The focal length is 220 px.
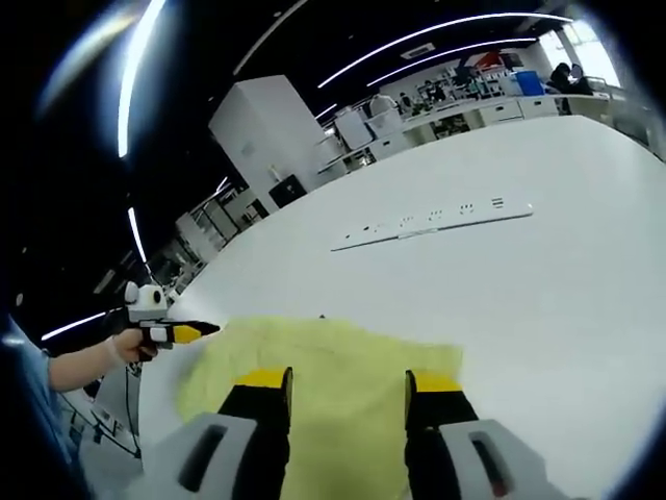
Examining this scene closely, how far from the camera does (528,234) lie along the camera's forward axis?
0.495 feet

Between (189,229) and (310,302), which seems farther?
(189,229)

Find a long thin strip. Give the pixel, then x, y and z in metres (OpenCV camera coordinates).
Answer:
(432, 221), at (0.111, -0.057, 0.258)

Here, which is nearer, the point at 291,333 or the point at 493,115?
the point at 291,333

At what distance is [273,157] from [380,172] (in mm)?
2280

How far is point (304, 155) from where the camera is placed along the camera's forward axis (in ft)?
8.039

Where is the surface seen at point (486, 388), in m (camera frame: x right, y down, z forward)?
(0.081, 0.069, 0.092)

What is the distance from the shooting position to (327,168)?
2.293 metres

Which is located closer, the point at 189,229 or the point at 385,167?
the point at 385,167

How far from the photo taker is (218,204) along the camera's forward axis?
5.258m

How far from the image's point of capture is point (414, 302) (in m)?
0.178

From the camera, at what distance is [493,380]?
0.303 ft

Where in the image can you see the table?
(541,281)

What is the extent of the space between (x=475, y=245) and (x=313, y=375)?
0.189 metres

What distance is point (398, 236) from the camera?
0.903 ft

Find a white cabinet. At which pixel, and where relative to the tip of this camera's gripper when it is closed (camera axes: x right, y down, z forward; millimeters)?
(276,135), offset (-827, -1615, 2069)

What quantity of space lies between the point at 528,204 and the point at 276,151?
271.7 centimetres

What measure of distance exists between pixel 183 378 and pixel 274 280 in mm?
268

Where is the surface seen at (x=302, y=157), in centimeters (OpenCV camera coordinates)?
(-51.9, -133.4, 242.5)

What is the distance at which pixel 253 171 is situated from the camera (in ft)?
8.727
